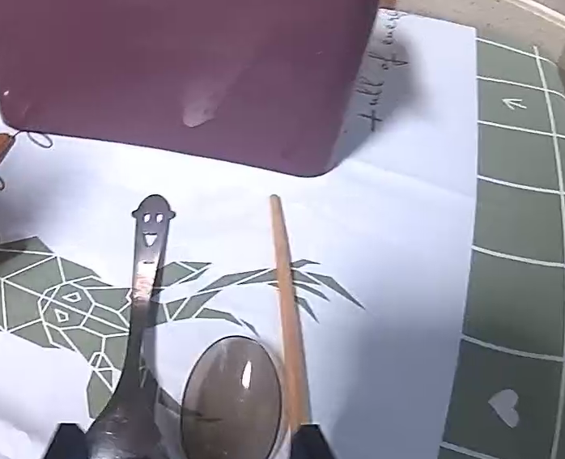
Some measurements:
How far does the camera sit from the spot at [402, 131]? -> 26.9cm
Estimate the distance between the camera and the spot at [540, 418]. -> 16.8cm
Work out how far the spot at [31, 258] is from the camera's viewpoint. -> 18.9cm
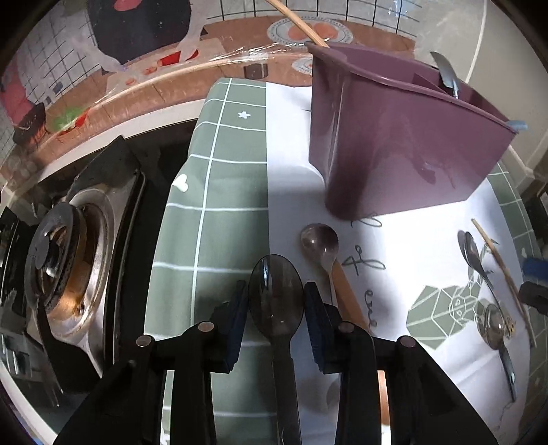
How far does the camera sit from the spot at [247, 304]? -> 11.4cm
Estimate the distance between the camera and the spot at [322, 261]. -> 13.7cm
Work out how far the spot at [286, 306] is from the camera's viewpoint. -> 11.3cm
